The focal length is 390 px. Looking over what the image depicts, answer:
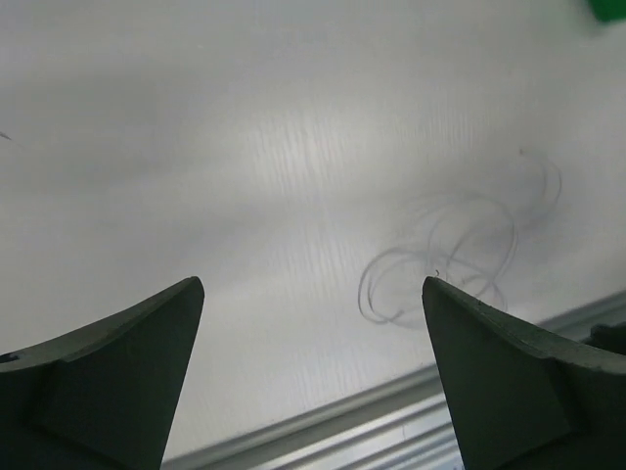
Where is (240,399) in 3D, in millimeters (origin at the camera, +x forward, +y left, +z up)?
(329, 65, -137)

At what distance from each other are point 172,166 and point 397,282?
21.2 centimetres

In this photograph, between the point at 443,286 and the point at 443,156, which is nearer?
the point at 443,286

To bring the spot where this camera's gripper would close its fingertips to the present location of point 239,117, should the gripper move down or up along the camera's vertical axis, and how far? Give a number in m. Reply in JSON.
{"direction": "up", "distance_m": 0.106}

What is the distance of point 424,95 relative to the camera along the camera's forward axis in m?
0.314

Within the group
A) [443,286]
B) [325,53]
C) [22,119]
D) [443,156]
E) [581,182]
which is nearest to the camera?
[443,286]

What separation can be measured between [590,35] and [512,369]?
1.323 ft

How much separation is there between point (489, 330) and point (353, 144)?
235 mm

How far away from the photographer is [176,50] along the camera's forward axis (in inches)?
9.98

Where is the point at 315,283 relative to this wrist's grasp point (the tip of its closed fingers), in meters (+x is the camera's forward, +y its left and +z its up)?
(0.175, -0.002, -0.019)

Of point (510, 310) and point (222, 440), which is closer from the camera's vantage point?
point (222, 440)

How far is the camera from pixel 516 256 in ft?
1.261

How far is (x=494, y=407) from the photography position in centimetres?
9.0

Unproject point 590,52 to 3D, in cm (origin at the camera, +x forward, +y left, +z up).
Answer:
(35.4, -25.6, 17.6)

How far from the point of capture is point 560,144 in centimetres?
36.8

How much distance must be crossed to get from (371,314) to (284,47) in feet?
0.755

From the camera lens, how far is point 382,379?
37.0cm

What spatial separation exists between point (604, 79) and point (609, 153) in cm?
7.3

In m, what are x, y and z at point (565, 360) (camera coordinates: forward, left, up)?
(0.069, -0.045, -0.022)

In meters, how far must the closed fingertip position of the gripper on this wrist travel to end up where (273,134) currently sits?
0.169

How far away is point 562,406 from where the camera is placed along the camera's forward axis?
0.065 meters

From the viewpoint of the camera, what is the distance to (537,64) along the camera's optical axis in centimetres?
34.0

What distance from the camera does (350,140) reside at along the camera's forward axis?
30.4 centimetres

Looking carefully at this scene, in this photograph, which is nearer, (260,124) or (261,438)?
(260,124)

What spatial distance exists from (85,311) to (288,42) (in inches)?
9.53

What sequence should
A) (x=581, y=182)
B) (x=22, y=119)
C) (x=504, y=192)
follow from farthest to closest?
(x=581, y=182) > (x=504, y=192) > (x=22, y=119)

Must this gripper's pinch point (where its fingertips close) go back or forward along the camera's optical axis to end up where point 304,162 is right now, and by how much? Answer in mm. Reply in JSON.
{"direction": "forward", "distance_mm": 148}
